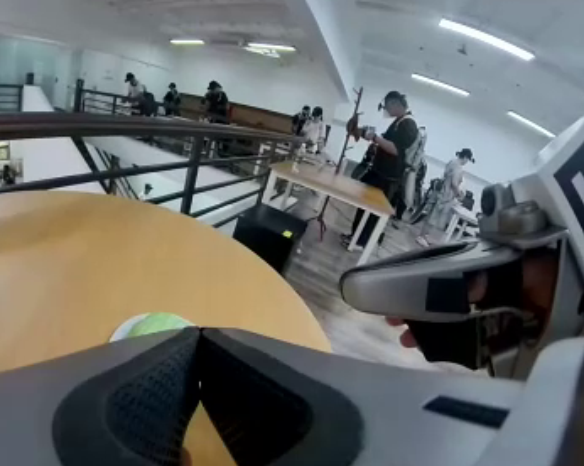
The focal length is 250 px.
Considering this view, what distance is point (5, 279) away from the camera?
0.26 m

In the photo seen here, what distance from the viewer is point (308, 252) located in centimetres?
272.2

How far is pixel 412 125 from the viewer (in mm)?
2780

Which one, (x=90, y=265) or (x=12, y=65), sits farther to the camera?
(x=12, y=65)

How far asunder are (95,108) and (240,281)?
7.04 m

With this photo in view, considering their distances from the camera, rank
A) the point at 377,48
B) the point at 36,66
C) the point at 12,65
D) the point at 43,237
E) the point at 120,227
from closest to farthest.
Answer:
the point at 43,237, the point at 120,227, the point at 12,65, the point at 36,66, the point at 377,48

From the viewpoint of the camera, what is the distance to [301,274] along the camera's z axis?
2311 mm

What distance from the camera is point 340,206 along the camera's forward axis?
4766 mm

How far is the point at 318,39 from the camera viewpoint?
260.6 centimetres

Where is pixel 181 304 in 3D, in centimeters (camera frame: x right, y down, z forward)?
(-19.4, 13.8, 43.4)

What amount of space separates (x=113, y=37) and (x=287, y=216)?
697.3 centimetres

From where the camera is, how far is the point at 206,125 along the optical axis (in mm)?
1318

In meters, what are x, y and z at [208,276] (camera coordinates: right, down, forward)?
(-0.178, 0.099, 0.541)

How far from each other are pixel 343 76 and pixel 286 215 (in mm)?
3780

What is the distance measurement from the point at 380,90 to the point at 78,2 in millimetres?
7557

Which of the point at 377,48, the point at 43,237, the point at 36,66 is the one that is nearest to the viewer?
the point at 43,237

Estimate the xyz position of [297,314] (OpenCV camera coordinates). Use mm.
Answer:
(17, 173, 553)

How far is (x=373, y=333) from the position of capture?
2.02 meters

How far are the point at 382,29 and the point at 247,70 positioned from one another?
11.006ft

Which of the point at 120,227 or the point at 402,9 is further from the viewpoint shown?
the point at 402,9

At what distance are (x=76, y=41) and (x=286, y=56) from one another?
5281 mm

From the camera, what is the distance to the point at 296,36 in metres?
5.19

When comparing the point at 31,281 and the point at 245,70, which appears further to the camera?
the point at 245,70
